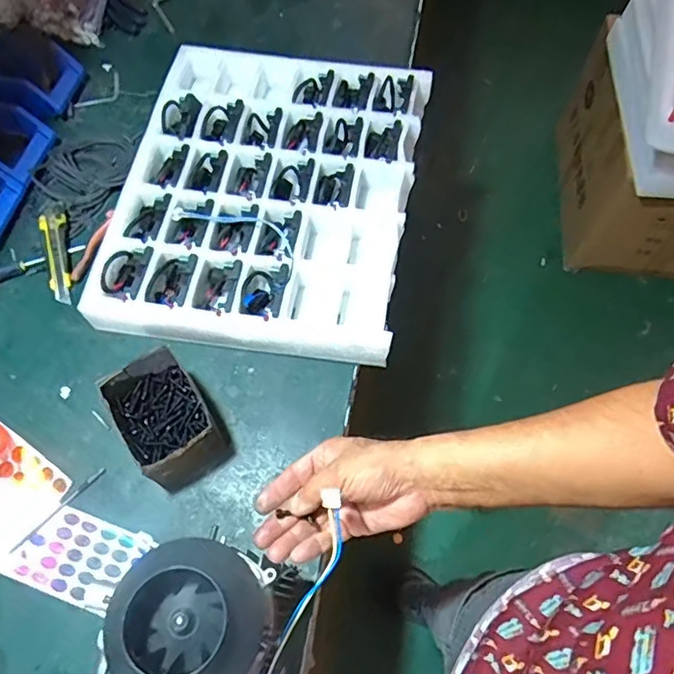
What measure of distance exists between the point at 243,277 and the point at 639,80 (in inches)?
39.97

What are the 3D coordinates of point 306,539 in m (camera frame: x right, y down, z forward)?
(-0.027, 0.175, 0.481)

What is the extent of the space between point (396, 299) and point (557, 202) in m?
0.644

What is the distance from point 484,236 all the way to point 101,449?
137.8cm

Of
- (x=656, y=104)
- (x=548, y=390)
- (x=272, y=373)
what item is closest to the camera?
(x=272, y=373)

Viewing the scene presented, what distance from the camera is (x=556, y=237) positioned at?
176.7cm

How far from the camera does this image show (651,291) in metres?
1.702

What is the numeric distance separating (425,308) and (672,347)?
725 millimetres

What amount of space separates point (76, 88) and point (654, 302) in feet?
5.319

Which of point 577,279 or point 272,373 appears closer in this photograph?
point 272,373

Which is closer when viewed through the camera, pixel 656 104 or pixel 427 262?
pixel 656 104

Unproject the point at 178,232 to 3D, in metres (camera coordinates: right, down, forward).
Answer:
(-0.234, -0.155, 0.819)

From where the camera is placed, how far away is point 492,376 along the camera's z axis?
158.3 cm

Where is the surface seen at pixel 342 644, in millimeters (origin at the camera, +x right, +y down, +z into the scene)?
(12, 702, 1266)

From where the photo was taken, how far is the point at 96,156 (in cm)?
92.0

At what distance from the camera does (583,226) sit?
160.9cm

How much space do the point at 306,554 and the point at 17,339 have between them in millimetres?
575

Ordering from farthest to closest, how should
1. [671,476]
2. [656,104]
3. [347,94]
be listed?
[656,104], [347,94], [671,476]

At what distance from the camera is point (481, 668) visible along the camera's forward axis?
368 millimetres

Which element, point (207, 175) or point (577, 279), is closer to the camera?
point (207, 175)

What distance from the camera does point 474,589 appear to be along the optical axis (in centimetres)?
63.4

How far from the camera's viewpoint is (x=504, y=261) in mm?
1743

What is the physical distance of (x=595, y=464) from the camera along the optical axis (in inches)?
16.17
